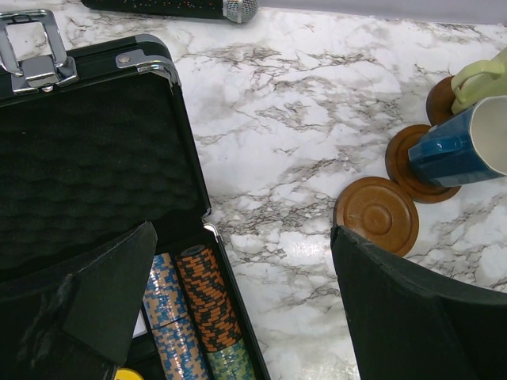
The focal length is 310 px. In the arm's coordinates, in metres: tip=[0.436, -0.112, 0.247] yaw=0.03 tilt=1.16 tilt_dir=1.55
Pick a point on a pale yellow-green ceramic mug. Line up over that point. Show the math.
Pale yellow-green ceramic mug: at (481, 81)
Where the gripper would land: (227, 260)
Gap right in the picture ≈ 0.286 m
Gap up in the picture ≈ 0.201 m
Picture right, in the arm's axes = (cos(yaw), sin(yaw)) = (cos(0.03), sin(0.03)) = (1.000, 0.030)
Picture up, in the arm's axes = (-sin(yaw), cos(yaw)) = (-0.030, 1.000)
Move = gap right × picture right + gap up × picture up = 0.286 × (1.000, 0.030) + 0.201 × (-0.030, 1.000) = (0.280, 0.210) m
Goal = tip + move = (0.436, -0.112) + (0.280, 0.210) = (0.716, 0.098) m
Length of the move = √(0.280² + 0.210²) = 0.350 m
Lined up to begin with (within 0.02 m)? 0.350 ≥ 0.02, so no
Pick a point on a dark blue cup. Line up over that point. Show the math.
Dark blue cup: at (462, 150)
Where the gripper would land: (227, 260)
Gap right in the picture ≈ 0.227 m
Gap up in the picture ≈ 0.102 m
Picture right, in the arm's axes = (cos(yaw), sin(yaw)) = (cos(0.03), sin(0.03)) = (1.000, 0.030)
Picture up, in the arm's axes = (-sin(yaw), cos(yaw)) = (-0.030, 1.000)
Move = gap right × picture right + gap up × picture up = 0.227 × (1.000, 0.030) + 0.102 × (-0.030, 1.000) = (0.224, 0.109) m
Goal = tip + move = (0.436, -0.112) + (0.224, 0.109) = (0.660, -0.003) m
Length of the move = √(0.224² + 0.109²) = 0.249 m
Lined up to begin with (within 0.02 m)? 0.249 ≥ 0.02, so no
